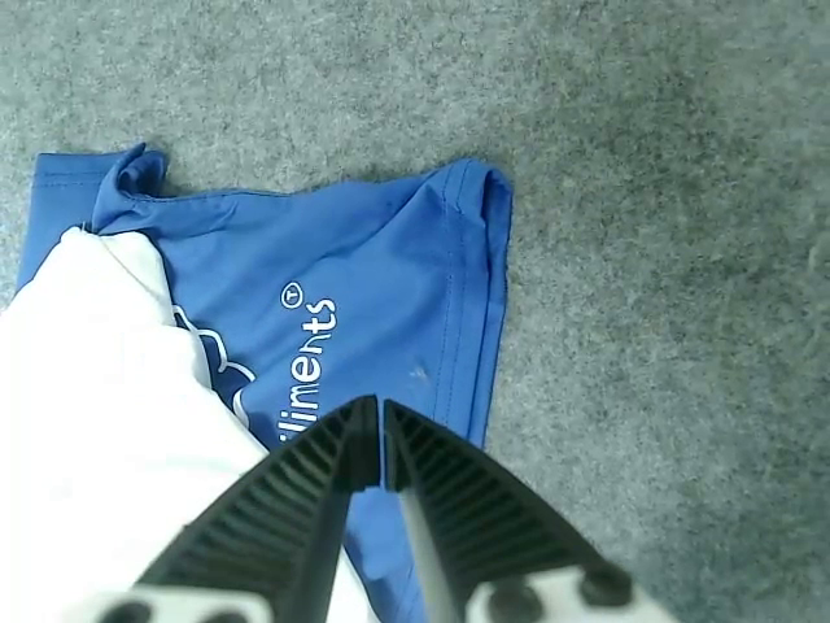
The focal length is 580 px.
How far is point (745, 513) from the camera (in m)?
0.250
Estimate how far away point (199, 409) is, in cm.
27.1
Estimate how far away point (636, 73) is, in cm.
25.0
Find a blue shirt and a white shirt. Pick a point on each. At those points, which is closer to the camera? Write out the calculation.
Blue shirt: pixel (378, 299), depth ≈ 26.1 cm
White shirt: pixel (91, 391), depth ≈ 29.1 cm
Compare the depths: 26.1 < 29.1
Answer: blue shirt
